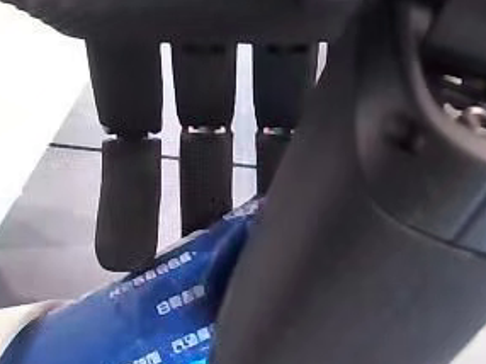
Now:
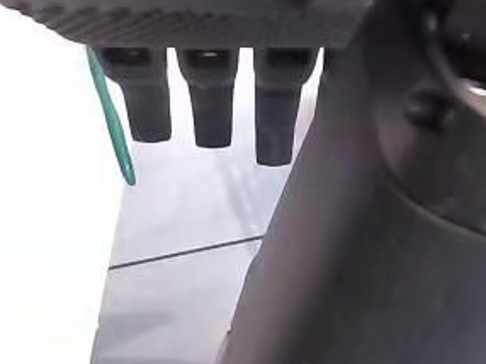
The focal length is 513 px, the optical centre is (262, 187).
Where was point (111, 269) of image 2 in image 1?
moved
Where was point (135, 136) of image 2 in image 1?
moved
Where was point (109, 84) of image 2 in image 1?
moved
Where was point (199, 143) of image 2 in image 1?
moved
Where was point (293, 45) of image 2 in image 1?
on the gripper
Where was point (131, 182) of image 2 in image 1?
moved
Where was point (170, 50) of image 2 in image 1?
on the gripper
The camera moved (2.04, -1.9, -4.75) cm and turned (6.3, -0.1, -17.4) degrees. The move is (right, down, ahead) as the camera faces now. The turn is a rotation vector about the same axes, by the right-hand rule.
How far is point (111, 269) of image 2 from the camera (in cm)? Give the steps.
Same point in image 1: it moved, so can't triangulate
Depth ~ 5.8 cm
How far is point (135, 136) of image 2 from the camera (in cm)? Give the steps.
Same point in image 1: it moved, so can't triangulate
Depth ~ 5.3 cm
